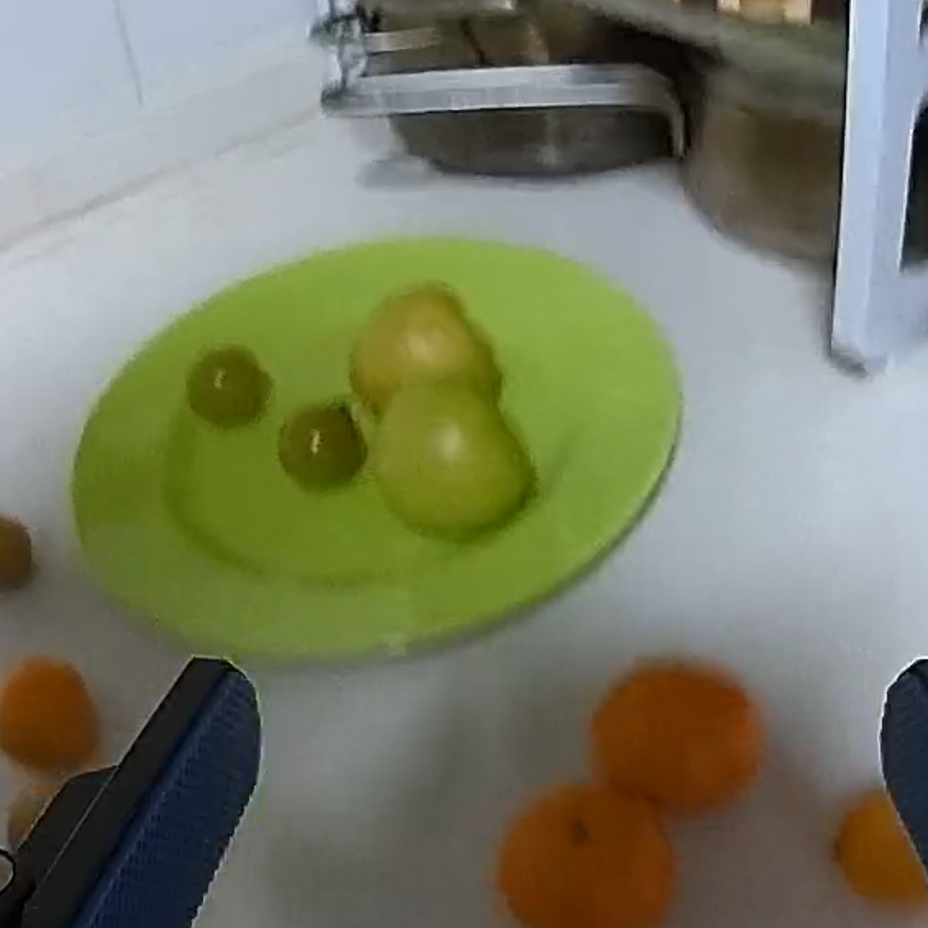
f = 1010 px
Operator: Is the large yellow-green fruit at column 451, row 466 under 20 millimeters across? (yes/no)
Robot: No
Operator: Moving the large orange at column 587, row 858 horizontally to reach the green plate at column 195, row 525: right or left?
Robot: Left
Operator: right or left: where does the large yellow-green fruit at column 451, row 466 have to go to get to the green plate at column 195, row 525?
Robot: Left
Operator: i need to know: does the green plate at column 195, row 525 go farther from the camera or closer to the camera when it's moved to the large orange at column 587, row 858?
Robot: Closer
